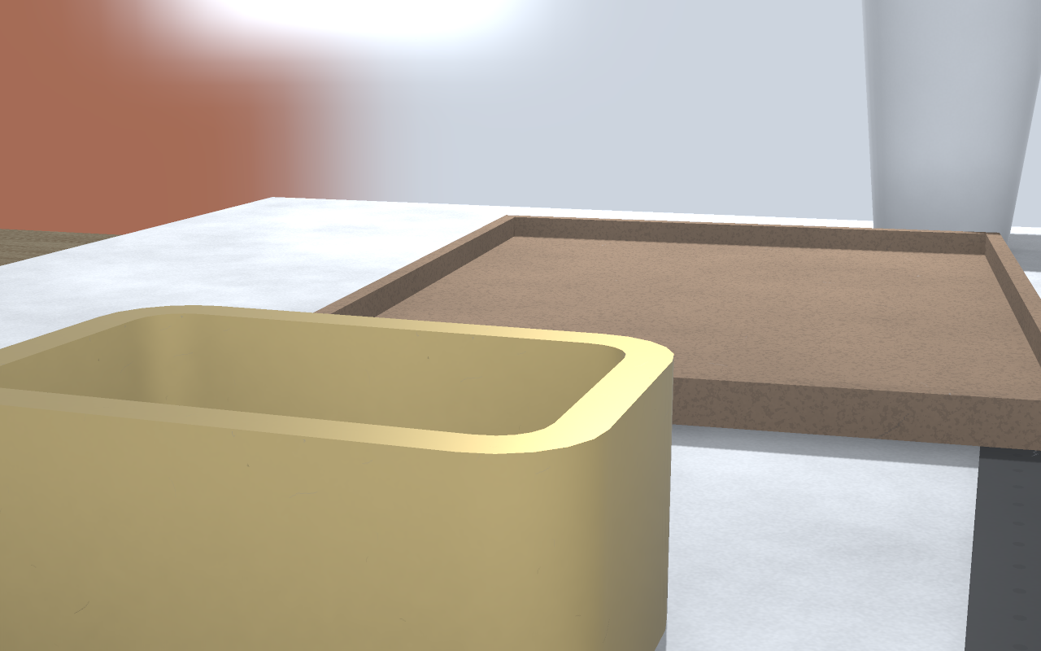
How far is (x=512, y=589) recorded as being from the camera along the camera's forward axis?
0.158 m

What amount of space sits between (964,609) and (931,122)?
0.363 metres

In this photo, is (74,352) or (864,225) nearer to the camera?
(74,352)

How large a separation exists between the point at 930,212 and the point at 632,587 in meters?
0.408

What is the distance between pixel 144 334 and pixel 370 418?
1.60 inches

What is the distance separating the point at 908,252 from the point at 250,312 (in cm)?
35.6

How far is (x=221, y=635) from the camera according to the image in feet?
0.559

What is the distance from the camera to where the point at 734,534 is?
0.246 m

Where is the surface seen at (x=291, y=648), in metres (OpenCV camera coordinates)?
(-0.028, 0.040, 0.168)

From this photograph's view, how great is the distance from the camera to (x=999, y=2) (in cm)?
52.4

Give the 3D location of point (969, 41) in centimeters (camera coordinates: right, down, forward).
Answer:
(17.4, -11.0, 52.8)

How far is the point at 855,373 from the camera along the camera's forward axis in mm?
341

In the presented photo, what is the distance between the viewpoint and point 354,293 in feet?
1.319

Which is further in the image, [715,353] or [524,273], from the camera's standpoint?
[524,273]

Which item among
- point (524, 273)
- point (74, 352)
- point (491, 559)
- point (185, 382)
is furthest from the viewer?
point (524, 273)

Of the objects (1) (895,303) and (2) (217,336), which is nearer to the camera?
(2) (217,336)

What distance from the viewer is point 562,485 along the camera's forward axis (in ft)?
0.517

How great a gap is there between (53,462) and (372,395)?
61 millimetres

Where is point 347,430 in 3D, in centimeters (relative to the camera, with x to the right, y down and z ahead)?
(-2.1, 1.3, 16.3)

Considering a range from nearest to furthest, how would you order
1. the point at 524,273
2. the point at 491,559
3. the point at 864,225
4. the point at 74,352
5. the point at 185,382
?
the point at 491,559, the point at 74,352, the point at 185,382, the point at 524,273, the point at 864,225

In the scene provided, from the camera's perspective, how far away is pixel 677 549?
239mm

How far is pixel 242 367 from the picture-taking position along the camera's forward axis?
22.9cm
